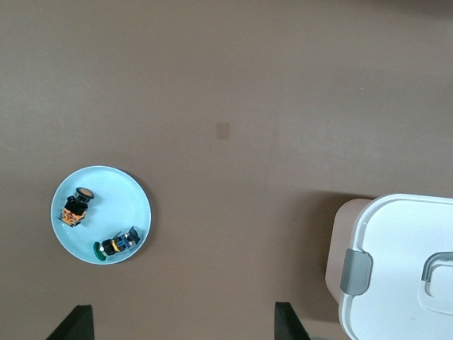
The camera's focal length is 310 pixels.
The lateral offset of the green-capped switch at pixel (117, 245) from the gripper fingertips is 148 mm to the left.
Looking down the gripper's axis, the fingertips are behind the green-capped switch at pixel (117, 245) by 383 mm.
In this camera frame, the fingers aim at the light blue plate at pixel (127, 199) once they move up.
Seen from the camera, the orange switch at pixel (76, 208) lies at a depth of 554 mm.
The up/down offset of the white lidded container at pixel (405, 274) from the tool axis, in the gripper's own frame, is 77 mm down.
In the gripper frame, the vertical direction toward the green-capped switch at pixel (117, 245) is down.
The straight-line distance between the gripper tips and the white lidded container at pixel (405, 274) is 408 mm.
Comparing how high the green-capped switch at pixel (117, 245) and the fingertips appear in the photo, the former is higher.
